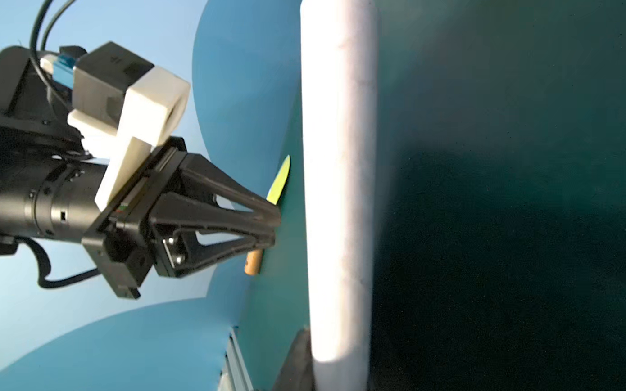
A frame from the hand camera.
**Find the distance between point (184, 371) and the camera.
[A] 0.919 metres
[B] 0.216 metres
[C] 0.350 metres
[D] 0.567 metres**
[D] 0.567 metres

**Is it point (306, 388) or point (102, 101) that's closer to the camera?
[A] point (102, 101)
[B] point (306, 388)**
[B] point (306, 388)

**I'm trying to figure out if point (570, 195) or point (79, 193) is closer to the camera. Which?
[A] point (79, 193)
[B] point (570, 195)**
[B] point (570, 195)

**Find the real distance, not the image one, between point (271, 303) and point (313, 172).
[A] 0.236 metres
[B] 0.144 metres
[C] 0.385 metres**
[C] 0.385 metres

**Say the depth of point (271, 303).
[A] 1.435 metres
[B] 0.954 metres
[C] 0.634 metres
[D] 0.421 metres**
[D] 0.421 metres

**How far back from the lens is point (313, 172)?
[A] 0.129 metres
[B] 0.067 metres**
[B] 0.067 metres

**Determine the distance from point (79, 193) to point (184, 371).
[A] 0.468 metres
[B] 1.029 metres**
[A] 0.468 metres

